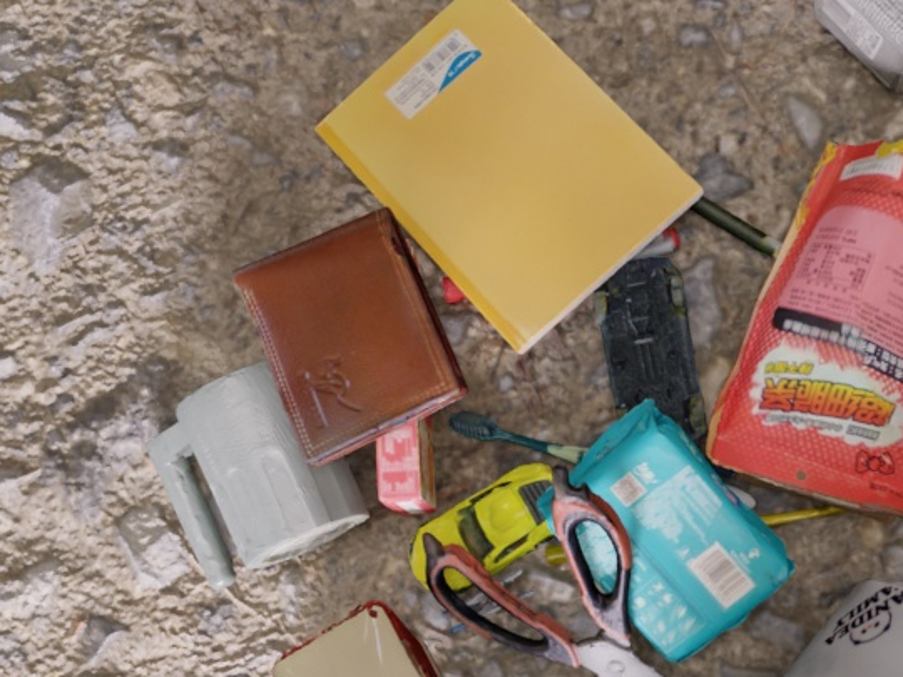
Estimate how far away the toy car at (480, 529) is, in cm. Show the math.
Edges: (410, 566), (552, 484)
True span: about 9.7 cm
Span in the image = sqrt((552 - 410)^2 + (566 - 484)^2) = 164 px
Focal length: about 1530 px
Depth = focal length * true span / span in the image = 1530 * 9.7 / 164 = 90.5 cm
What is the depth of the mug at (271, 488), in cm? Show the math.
Edges: (212, 380), (300, 556)
True span: about 11.7 cm
Span in the image = sqrt((300 - 212)^2 + (556 - 380)^2) = 197 px
Depth = focal length * true span / span in the image = 1530 * 11.7 / 197 = 90.9 cm
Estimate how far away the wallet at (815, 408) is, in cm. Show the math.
Edges: (750, 377), (902, 436)
True span: about 9.5 cm
Span in the image = sqrt((902 - 750)^2 + (436 - 377)^2) = 163 px
Depth = focal length * true span / span in the image = 1530 * 9.5 / 163 = 89.2 cm
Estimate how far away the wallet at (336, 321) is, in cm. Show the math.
Edges: (307, 239), (387, 431)
True span: about 11.6 cm
Span in the image = sqrt((387 - 307)^2 + (431 - 239)^2) = 208 px
Depth = focal length * true span / span in the image = 1530 * 11.6 / 208 = 85.3 cm
